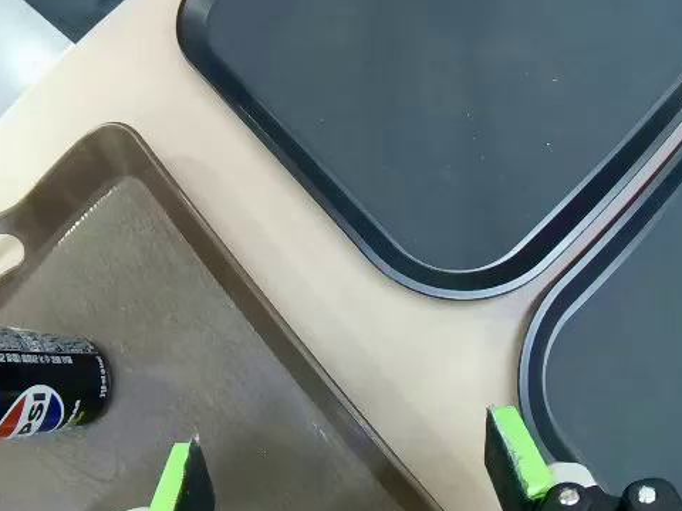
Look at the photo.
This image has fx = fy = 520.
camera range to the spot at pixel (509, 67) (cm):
25.1
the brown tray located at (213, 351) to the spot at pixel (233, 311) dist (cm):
2.2
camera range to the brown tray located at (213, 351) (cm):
24.7
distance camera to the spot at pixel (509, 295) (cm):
23.6
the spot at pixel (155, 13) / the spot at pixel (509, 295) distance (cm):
26.9
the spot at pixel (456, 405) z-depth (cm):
23.1
